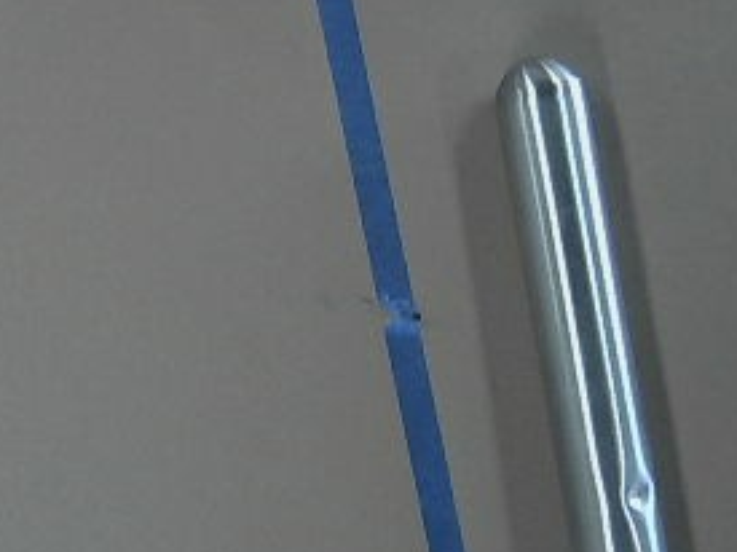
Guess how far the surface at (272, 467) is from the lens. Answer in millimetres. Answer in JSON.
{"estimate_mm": 354}
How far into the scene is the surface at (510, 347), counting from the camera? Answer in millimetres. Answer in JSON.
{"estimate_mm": 360}
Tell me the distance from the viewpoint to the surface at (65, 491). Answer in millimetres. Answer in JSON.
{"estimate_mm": 349}
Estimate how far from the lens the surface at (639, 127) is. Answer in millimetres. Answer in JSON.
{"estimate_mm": 361}
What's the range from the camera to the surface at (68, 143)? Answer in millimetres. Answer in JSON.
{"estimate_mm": 346}
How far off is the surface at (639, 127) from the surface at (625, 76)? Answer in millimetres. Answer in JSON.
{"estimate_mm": 15}
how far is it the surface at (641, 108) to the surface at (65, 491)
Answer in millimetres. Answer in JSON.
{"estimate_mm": 196}
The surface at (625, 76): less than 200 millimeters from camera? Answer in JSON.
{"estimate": false}
